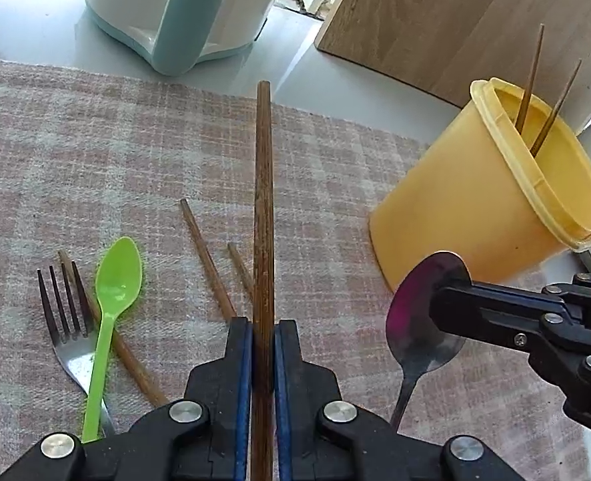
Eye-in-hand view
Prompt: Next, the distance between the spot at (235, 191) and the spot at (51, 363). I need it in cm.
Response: Just about 15.6 centimeters.

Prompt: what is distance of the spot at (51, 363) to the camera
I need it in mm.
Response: 165 millimeters from the camera.

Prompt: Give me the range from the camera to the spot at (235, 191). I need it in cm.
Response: Its depth is about 26.6 centimeters.

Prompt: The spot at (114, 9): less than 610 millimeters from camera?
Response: Yes

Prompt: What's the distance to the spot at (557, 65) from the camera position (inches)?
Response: It's roughly 19.1 inches from the lens.

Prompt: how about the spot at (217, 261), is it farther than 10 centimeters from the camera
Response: Yes

